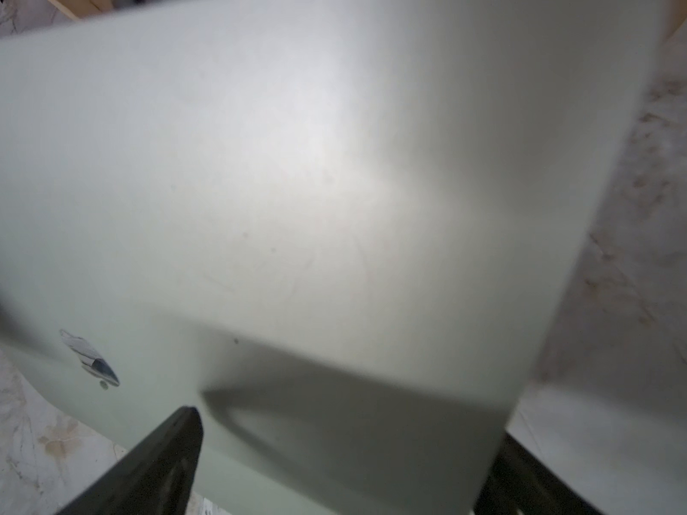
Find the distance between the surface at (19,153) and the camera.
approx. 7.1 centimetres
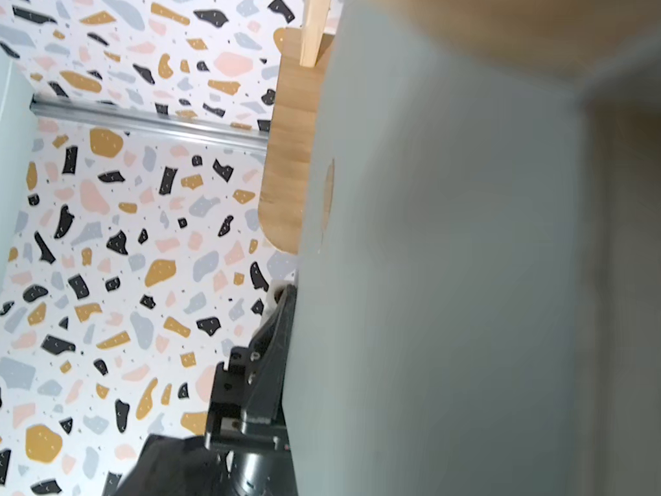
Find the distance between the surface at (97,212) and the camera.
approx. 77.9 centimetres
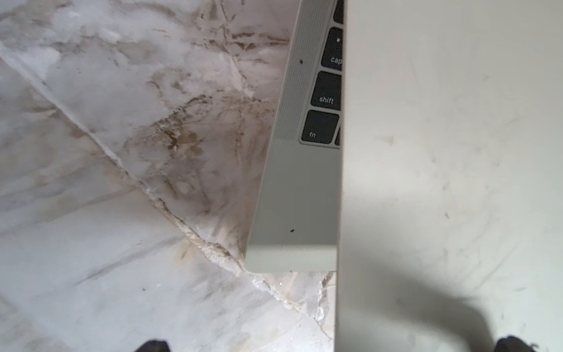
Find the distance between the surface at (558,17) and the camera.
approx. 11.1 centimetres
